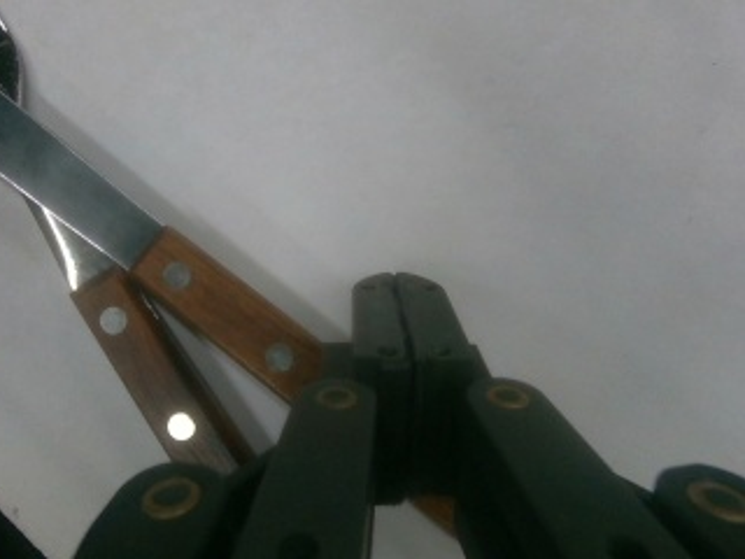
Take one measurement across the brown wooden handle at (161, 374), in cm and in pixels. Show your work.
Real size ≈ 1.3 cm
Endpoints: (131, 395), (185, 359)
Size in the image = √((185 - 131)² + (395 - 359)²) = 65 px
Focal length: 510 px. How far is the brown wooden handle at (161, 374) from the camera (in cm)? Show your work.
Distance = focal length × real size / size in the image = 510 × 1.3 / 65 = 10.2 cm
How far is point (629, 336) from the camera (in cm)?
11.9
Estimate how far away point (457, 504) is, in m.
0.075
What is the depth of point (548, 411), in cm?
6.6
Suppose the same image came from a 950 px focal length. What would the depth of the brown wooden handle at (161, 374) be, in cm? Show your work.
Distance = focal length × real size / size in the image = 950 × 1.3 / 65 = 19.0 cm
